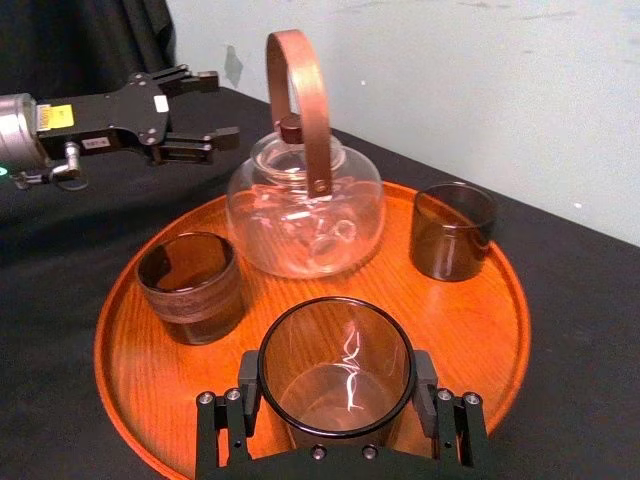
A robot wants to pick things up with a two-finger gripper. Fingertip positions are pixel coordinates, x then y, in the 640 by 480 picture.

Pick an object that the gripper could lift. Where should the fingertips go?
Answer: [[136, 310], [251, 267]]

